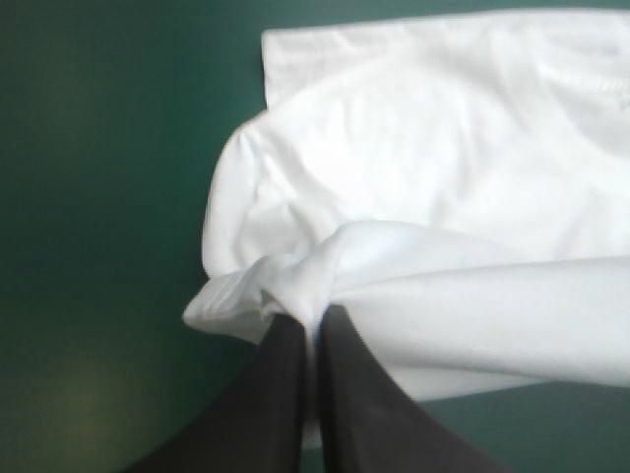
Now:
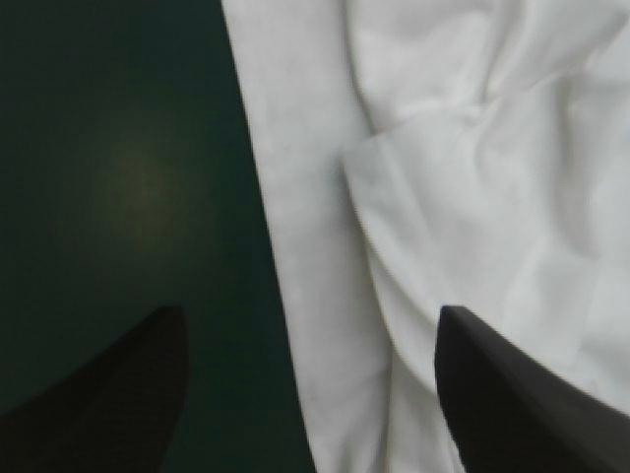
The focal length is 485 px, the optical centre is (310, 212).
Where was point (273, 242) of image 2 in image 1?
out of view
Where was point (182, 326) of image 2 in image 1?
on the gripper
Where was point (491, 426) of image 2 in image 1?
on the gripper
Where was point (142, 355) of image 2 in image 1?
on the gripper
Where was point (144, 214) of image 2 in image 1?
out of view
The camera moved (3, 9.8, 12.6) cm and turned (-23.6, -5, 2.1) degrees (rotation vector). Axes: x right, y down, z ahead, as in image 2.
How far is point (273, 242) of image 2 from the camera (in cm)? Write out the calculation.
Same point in image 1: out of view, so can't triangulate
Estimated depth ≈ 20.0 cm
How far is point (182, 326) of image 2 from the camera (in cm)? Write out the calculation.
Same point in image 1: it moves with the camera, so can't triangulate
Estimated depth ≈ 11.5 cm
